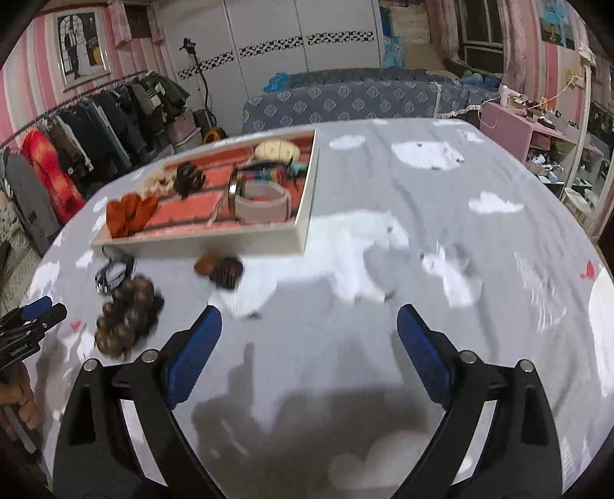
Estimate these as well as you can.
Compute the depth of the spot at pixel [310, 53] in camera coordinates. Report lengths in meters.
About 2.413 meters from the camera.

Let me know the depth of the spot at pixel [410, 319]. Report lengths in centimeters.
The camera is 9.3 centimeters from the spot at pixel [410, 319].

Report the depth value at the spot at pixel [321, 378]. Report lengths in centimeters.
It's roughly 12.6 centimeters from the lens.

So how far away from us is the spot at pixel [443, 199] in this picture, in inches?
Its depth is about 8.7 inches.

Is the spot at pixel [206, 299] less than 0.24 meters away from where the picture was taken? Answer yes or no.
yes

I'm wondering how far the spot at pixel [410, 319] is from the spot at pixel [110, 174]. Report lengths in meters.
approx 2.043 meters

